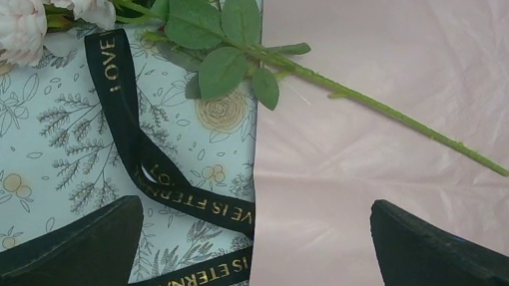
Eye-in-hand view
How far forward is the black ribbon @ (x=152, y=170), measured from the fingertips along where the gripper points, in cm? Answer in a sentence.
The fingertips would draw level with the black ribbon @ (x=152, y=170) after a forward move of 9.3 cm.
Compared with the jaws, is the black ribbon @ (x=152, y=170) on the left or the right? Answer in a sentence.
Relative to the end effector, the black ribbon @ (x=152, y=170) falls on the left.
